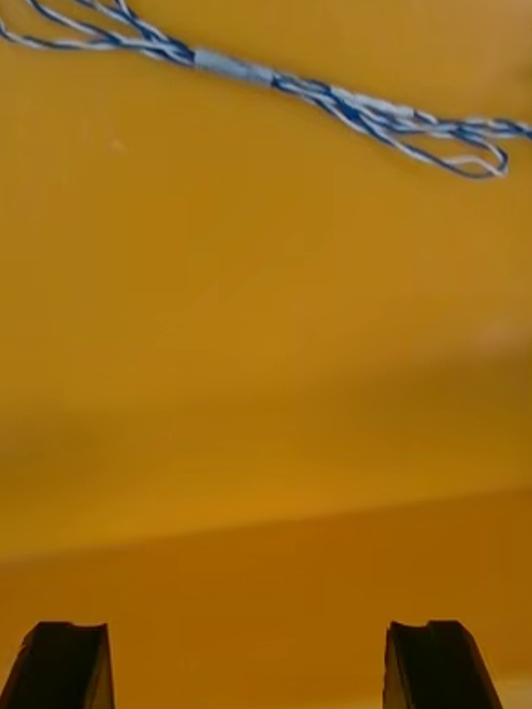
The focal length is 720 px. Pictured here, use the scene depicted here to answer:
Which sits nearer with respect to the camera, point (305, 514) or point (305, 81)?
point (305, 81)

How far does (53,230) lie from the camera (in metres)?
0.191

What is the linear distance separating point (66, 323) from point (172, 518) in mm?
72

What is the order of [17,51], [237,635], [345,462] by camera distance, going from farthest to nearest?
1. [345,462]
2. [237,635]
3. [17,51]

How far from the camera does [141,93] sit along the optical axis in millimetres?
179

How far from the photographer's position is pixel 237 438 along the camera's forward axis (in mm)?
222

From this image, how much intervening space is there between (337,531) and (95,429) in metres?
0.082

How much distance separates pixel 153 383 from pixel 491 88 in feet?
0.408

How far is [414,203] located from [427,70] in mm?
35

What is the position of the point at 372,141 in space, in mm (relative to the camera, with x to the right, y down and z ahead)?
(28, -57, 189)

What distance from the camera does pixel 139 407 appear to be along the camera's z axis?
0.215 meters

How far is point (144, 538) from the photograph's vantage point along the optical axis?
23.3 centimetres

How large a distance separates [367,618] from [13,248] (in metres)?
0.139

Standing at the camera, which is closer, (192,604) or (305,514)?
(192,604)

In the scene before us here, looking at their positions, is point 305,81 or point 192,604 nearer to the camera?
point 305,81

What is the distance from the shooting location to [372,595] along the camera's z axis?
0.209 meters

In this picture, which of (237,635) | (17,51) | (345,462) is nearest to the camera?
(17,51)

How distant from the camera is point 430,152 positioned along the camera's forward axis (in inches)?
7.53

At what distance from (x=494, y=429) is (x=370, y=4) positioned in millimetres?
132

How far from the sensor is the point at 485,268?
0.207 meters

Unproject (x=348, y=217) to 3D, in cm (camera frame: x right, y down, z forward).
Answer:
(2.3, -3.8, 19.7)

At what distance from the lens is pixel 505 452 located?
0.233 metres

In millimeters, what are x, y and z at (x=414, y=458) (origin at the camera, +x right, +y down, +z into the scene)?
(47, 32, 230)
